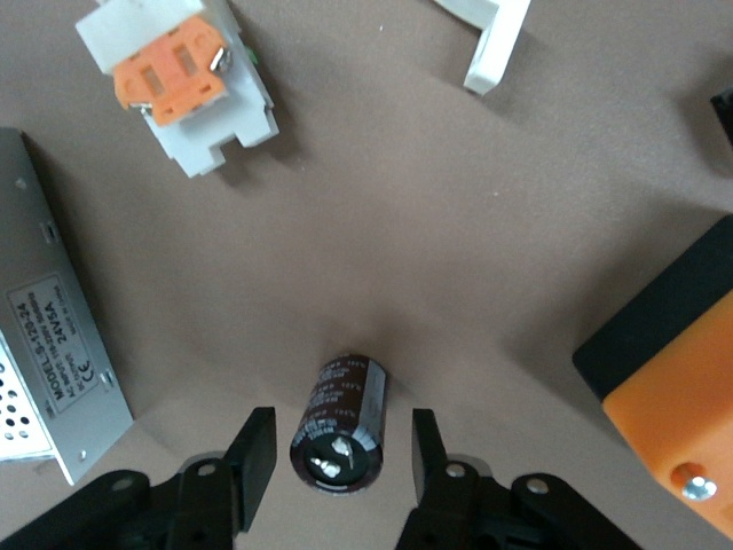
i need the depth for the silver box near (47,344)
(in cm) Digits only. 15.9
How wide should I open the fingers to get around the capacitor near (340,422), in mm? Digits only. 28
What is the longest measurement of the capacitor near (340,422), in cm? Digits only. 4.9
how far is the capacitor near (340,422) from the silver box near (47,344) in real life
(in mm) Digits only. 112
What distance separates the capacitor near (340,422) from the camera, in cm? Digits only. 13.7
